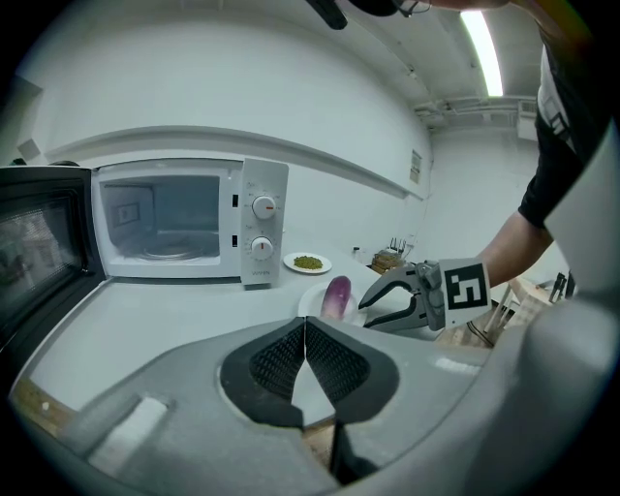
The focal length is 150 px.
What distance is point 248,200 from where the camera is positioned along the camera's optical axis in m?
0.24

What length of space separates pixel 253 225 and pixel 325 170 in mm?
1502

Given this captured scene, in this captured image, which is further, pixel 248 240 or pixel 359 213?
pixel 359 213

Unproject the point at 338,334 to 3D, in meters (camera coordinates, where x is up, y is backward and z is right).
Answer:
(-0.052, -0.076, 0.018)

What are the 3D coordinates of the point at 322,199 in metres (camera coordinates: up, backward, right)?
(0.520, -1.592, 0.171)

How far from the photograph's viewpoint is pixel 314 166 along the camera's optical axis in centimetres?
143.1

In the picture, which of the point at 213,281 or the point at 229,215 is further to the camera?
the point at 213,281

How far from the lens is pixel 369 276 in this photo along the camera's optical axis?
43.4 cm

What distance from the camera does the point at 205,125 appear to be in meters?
0.80

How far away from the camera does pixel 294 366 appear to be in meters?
0.08

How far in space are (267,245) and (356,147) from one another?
5.683ft

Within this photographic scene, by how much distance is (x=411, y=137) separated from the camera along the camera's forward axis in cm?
180.9

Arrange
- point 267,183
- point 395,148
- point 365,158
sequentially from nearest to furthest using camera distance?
point 267,183 < point 365,158 < point 395,148

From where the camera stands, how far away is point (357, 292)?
31.6 centimetres

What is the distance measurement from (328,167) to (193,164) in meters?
1.55

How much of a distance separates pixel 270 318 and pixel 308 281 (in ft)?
0.51

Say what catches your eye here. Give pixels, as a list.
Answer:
- glass turntable [170, 255]

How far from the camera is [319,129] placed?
1.19 meters
